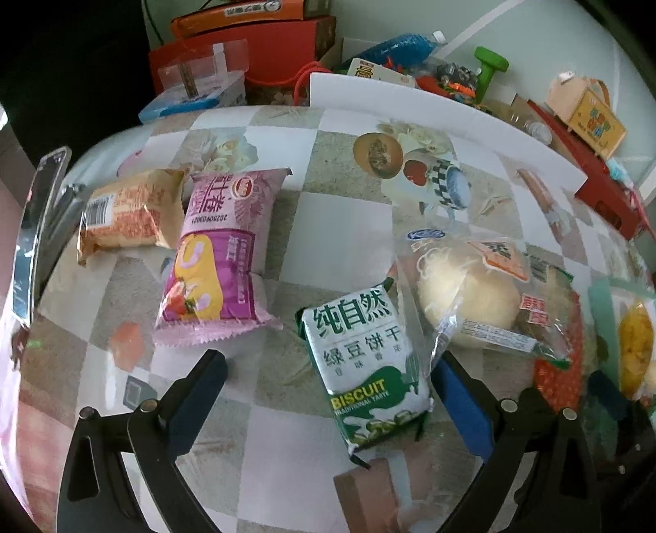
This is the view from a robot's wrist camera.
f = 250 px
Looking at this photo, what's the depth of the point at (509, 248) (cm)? Roughly 9.6 centimetres
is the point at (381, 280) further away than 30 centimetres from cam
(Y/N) N
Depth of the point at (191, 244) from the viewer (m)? Roughly 0.101 metres
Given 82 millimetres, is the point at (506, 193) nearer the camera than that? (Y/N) N
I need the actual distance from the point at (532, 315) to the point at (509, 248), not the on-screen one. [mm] Roughly 34 millimetres
